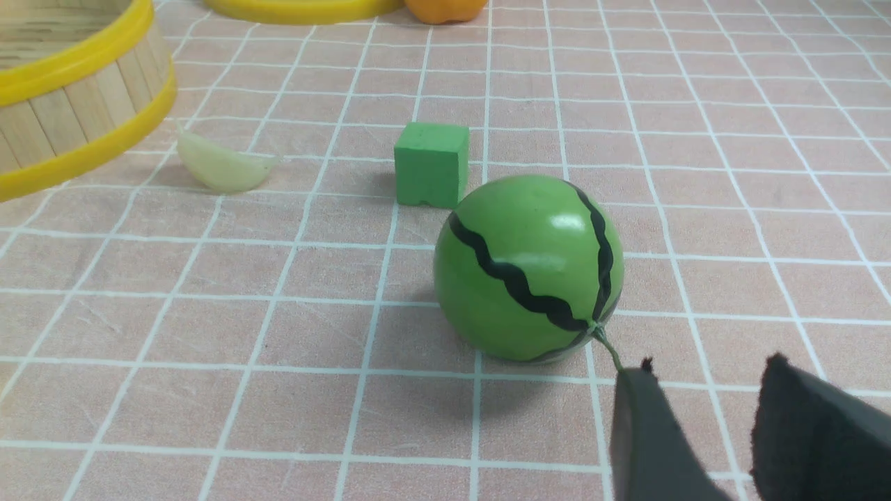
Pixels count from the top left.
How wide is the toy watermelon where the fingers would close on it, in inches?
2.8

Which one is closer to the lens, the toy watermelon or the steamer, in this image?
toy watermelon

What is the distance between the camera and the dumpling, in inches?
14.0

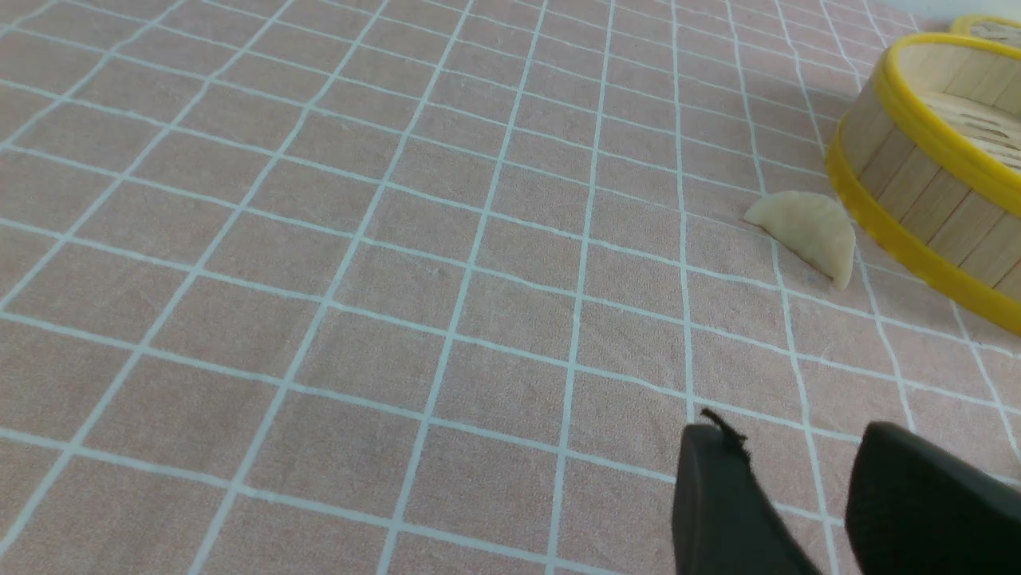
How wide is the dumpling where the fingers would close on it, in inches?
2.2

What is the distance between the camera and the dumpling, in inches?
14.9

